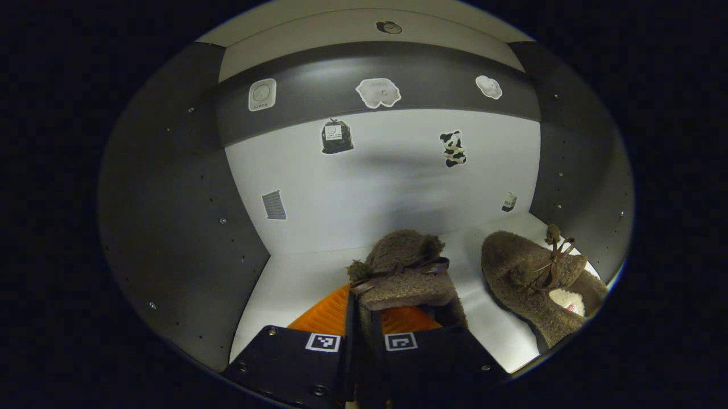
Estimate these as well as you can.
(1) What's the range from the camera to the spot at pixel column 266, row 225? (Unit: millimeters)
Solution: Roughly 237 mm
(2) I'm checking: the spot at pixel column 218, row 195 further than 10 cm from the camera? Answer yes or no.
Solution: Yes
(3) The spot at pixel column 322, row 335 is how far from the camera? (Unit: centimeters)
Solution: Roughly 6.3 cm
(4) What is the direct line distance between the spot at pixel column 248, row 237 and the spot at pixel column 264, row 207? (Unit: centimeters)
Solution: Roughly 5.5 cm
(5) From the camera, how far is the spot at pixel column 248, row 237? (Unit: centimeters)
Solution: Roughly 21.6 cm
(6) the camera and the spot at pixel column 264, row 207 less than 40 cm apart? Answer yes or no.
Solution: Yes
